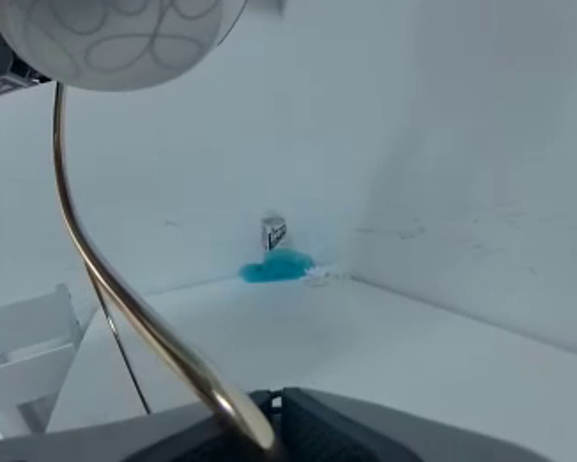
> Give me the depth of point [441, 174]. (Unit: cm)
42.5 cm
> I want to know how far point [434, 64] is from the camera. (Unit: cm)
39.7 cm
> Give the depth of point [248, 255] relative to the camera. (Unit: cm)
76.3 cm
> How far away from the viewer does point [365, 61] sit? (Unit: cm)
52.4 cm
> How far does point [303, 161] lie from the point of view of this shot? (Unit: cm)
77.9 cm
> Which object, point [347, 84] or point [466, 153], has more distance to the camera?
point [347, 84]
